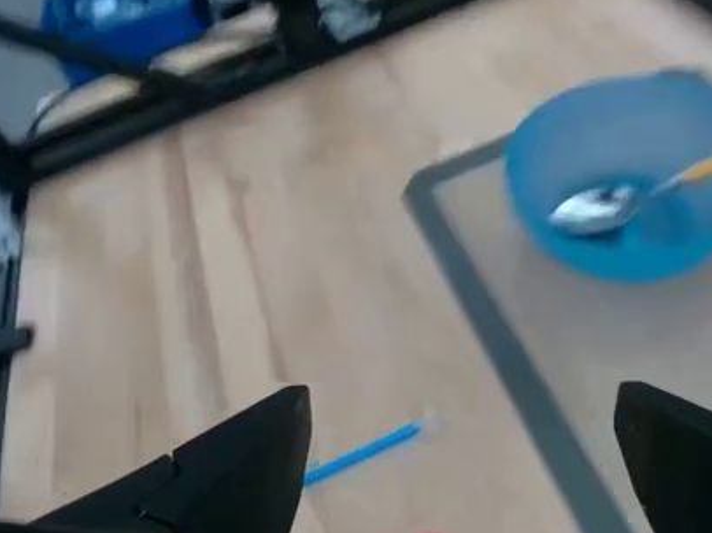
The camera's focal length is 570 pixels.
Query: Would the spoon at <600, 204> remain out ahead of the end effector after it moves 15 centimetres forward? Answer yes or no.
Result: Yes.
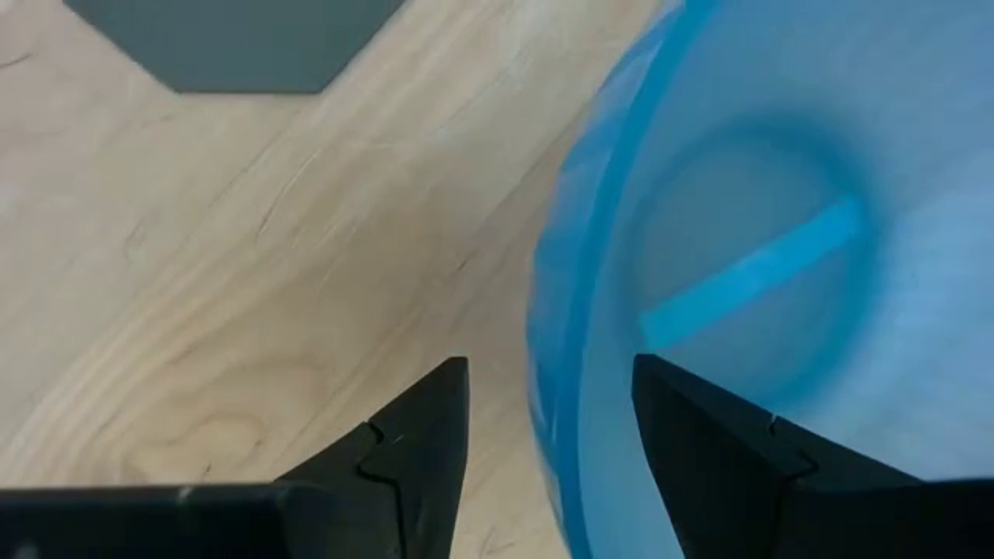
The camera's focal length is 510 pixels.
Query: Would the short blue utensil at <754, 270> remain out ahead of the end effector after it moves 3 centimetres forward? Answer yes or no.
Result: Yes.
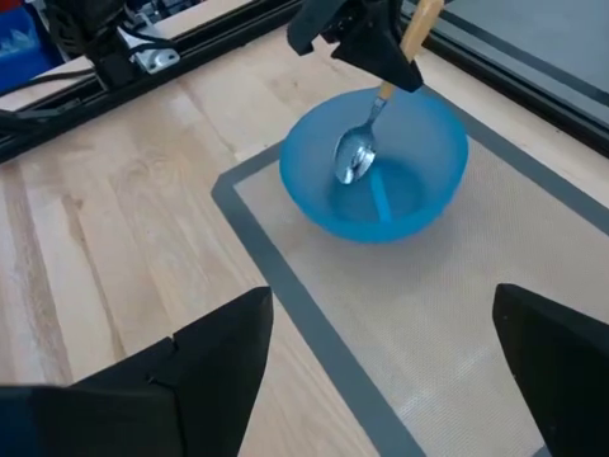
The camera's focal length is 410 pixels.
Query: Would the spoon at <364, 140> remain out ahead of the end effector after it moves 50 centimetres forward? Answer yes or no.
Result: No.
